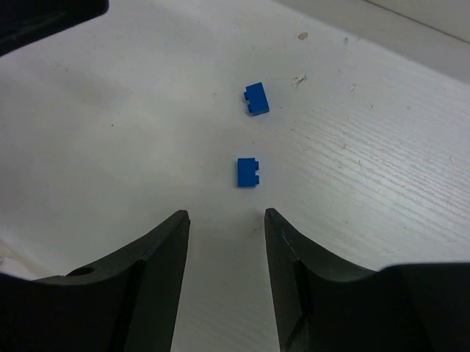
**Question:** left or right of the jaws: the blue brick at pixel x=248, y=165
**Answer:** right

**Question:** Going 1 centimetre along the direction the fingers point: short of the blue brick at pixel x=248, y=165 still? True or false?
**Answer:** true

